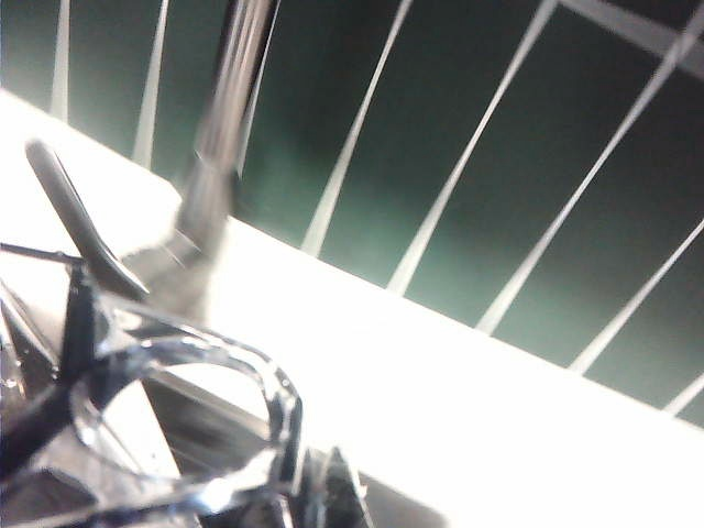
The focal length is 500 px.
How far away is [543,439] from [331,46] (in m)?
0.346

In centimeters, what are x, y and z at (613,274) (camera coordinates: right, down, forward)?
(17.8, 0.8, 35.0)

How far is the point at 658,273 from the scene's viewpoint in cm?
34.1

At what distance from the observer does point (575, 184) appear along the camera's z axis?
0.329m

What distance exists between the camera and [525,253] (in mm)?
361

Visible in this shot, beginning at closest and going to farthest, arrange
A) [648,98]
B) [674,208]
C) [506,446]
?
[648,98] < [674,208] < [506,446]

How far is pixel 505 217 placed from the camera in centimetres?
35.3

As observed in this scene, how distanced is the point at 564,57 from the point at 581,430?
11.15 inches

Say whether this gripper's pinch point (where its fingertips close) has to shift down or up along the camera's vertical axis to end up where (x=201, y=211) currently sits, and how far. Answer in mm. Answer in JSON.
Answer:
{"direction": "up", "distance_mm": 69}

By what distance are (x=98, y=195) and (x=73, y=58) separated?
0.353ft

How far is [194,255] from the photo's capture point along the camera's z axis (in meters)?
0.318

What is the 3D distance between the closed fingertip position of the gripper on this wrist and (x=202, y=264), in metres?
0.249

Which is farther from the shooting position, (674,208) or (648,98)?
(674,208)

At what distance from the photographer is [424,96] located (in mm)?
329

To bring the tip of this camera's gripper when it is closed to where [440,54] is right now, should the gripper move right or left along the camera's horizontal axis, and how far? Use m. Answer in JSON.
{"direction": "right", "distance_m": 0.060}

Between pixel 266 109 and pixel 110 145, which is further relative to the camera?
pixel 110 145

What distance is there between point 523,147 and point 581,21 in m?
0.077

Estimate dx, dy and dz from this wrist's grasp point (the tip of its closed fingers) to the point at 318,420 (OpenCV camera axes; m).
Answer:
(-0.020, 0.076, 0.261)

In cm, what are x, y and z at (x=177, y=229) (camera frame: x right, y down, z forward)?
(-11.5, -2.1, 31.8)

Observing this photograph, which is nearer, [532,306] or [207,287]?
[207,287]

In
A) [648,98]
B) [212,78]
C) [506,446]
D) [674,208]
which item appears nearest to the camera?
[212,78]

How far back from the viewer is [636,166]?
12.38 inches

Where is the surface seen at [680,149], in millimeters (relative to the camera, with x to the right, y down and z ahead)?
(194, -68, 303)

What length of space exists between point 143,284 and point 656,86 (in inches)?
12.39

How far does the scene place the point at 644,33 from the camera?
0.923 ft

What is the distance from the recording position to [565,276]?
0.361 m
